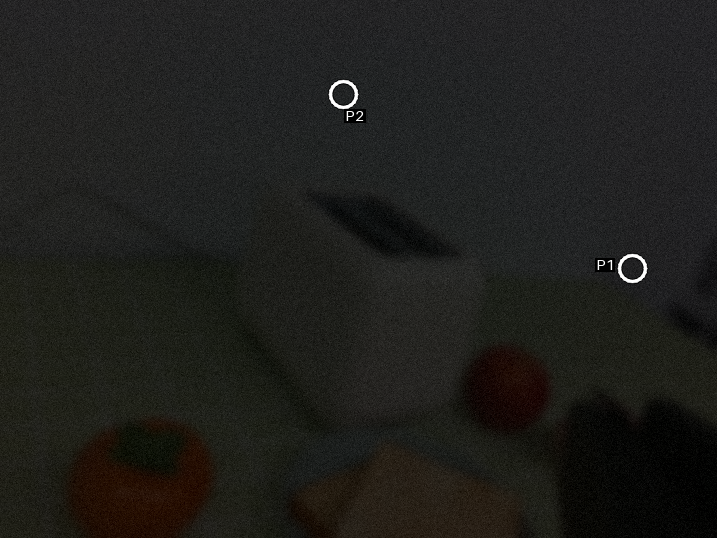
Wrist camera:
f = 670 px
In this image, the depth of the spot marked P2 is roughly 83.5 cm.
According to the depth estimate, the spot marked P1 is 124.1 cm from the camera.
